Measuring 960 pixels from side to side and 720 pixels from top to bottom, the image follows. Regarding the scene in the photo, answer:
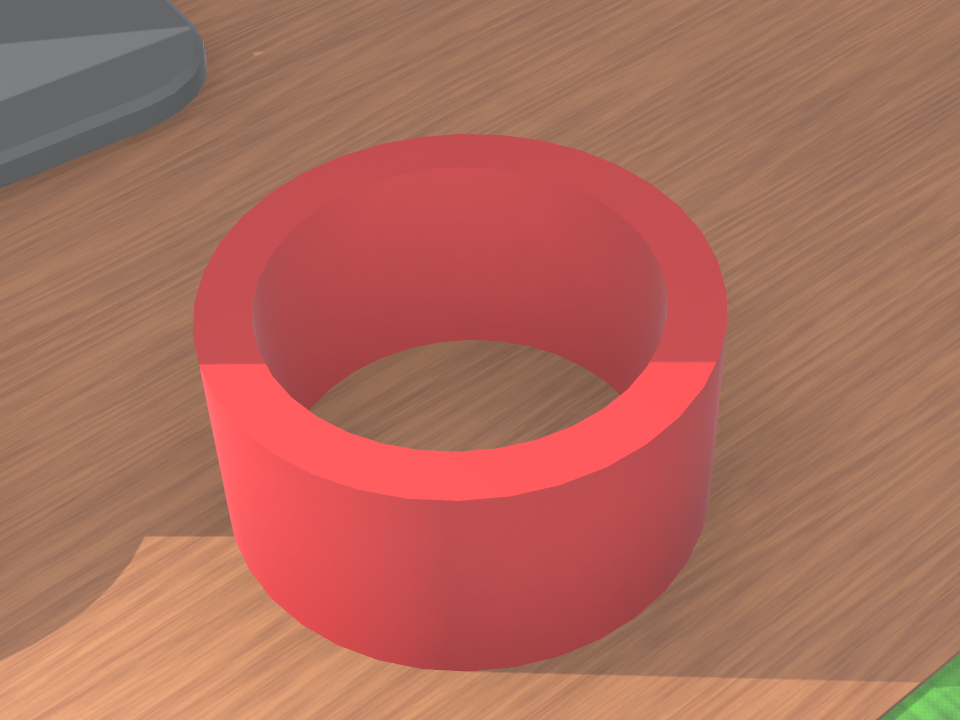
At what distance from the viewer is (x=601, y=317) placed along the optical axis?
0.355 meters

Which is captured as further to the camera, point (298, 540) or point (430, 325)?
point (430, 325)

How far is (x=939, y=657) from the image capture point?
1.034ft

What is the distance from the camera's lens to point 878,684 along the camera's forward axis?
0.311 m

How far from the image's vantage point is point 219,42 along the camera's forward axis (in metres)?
0.460

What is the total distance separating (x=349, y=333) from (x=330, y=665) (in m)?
0.077

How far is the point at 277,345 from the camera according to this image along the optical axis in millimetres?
339

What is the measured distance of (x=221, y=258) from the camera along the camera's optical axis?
32.6cm

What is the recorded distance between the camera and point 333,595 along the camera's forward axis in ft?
1.016

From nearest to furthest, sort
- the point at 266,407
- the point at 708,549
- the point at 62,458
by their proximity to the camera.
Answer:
the point at 266,407
the point at 708,549
the point at 62,458

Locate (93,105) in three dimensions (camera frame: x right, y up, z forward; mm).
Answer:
(-95, 63, 425)

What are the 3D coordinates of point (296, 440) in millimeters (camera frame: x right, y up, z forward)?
(-31, -14, 292)

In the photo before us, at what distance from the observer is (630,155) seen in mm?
421

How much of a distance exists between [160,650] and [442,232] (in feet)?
0.332

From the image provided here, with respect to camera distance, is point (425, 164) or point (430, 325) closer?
point (425, 164)

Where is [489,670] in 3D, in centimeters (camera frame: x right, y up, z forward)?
(0.2, -5.7, 31.6)

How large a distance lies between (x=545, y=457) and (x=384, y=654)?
5.5 centimetres

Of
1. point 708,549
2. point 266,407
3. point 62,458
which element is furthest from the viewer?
point 62,458

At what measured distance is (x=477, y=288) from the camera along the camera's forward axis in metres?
0.366

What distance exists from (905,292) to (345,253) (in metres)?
0.127

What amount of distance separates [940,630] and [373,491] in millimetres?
112

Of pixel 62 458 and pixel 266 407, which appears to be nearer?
pixel 266 407

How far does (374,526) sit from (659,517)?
0.053 m
